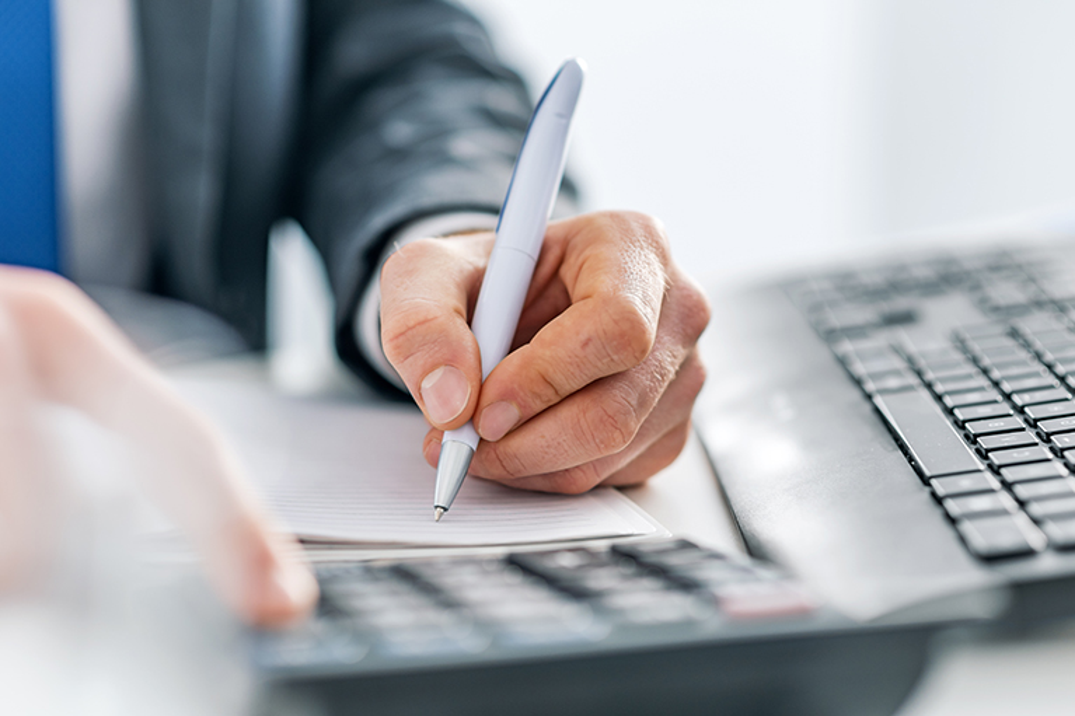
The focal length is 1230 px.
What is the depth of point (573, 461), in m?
0.35
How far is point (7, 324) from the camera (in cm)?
30.2
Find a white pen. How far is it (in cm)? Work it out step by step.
Location: (513, 257)
Opposite edges: (437, 517), (572, 59)
Span in pixels = sqrt((572 - 437)^2 + (517 - 59)^2) = 477 px
Real span: about 14.5 cm
Depth = focal length * real span / span in pixels = 1230 * 14.5 / 477 = 37.4 cm
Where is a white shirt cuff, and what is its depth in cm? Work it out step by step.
Location: (374, 285)
Opposite edges: (362, 356), (453, 212)
Span in pixels = sqrt((453 - 362)^2 + (356 - 212)^2) = 170 px
Real span: about 6.6 cm
Depth = focal length * real span / span in pixels = 1230 * 6.6 / 170 = 47.8 cm
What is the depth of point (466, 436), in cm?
34.5
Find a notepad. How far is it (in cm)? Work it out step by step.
Location: (387, 475)
Opposite edges: (181, 391), (660, 530)
Span in pixels = sqrt((660 - 181)^2 + (530 - 391)^2) = 499 px
Real span: about 14.6 cm
Depth = focal length * real span / span in pixels = 1230 * 14.6 / 499 = 36.0 cm
